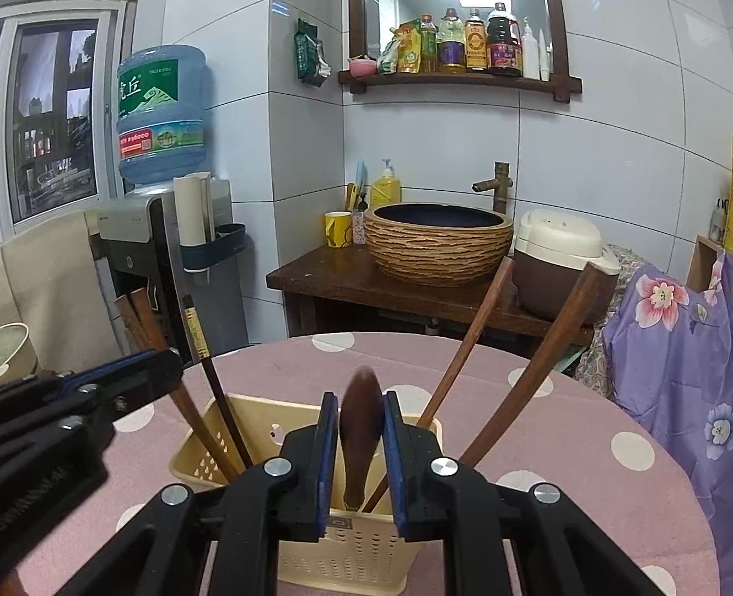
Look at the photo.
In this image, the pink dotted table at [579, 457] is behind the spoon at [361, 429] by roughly 194 millimeters.
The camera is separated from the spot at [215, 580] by 40 millimeters.
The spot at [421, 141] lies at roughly 1006 millimeters from the camera.
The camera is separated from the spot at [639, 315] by 522 millimeters.
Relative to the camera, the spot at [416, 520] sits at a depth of 63 millimeters.
